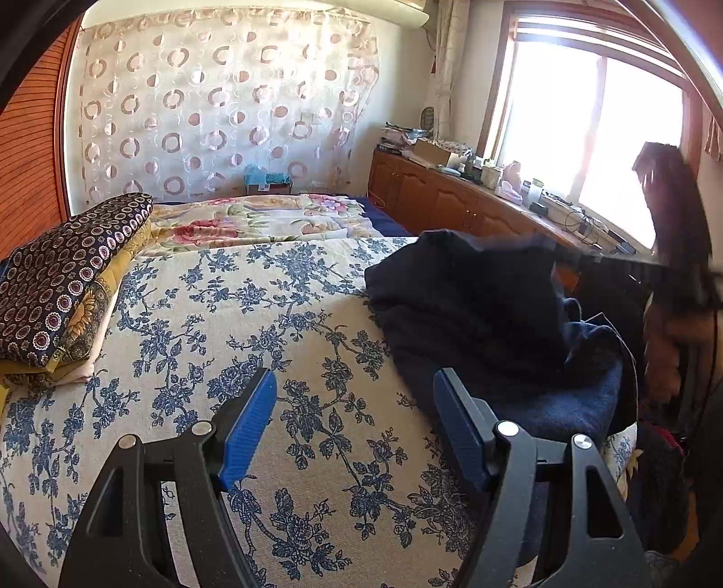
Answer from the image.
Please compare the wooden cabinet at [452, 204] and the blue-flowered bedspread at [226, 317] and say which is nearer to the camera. The blue-flowered bedspread, it seems.
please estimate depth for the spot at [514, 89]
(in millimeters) Roughly 1262 millimeters.
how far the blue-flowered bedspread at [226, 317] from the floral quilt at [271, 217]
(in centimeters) The distance is about 97.4 centimeters.
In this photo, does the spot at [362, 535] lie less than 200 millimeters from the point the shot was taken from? yes
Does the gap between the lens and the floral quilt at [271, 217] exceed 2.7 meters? no
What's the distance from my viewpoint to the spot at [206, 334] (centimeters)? I'd estimate 21.5 centimeters.
